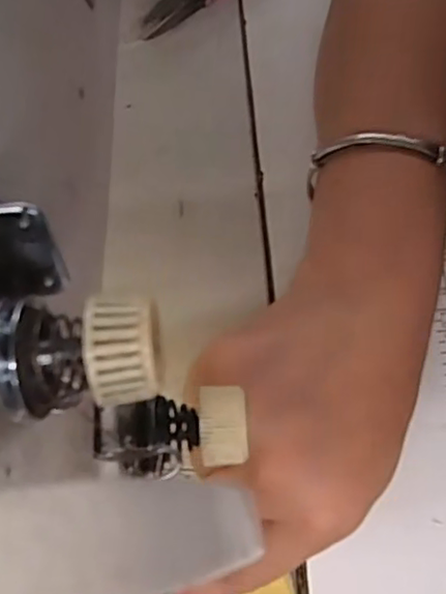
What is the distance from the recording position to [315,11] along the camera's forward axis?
356mm

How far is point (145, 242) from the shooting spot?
328 mm

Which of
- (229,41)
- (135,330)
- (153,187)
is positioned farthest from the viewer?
(229,41)

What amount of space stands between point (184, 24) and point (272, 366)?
22.5 cm

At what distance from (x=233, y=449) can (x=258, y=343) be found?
0.228 feet

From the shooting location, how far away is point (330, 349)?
22.7 centimetres

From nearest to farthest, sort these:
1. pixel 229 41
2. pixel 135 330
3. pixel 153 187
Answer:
pixel 135 330 → pixel 153 187 → pixel 229 41

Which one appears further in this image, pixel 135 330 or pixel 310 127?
pixel 310 127

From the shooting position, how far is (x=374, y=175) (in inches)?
10.11

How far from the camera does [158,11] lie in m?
0.345

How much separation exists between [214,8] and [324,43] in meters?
0.090

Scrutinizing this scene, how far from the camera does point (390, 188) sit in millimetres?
255

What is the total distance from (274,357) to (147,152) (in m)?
0.157

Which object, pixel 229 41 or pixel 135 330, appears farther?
pixel 229 41

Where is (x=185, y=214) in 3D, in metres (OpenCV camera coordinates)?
(-0.019, -0.041, 0.324)

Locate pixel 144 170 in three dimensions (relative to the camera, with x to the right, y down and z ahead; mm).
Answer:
(-41, -66, 333)

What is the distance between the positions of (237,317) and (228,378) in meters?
0.089

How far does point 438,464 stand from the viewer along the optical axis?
28.2 centimetres

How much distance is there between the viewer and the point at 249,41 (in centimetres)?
35.4

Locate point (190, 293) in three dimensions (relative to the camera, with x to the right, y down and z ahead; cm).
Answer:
(-1.6, -0.2, 31.4)

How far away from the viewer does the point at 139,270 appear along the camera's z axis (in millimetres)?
327
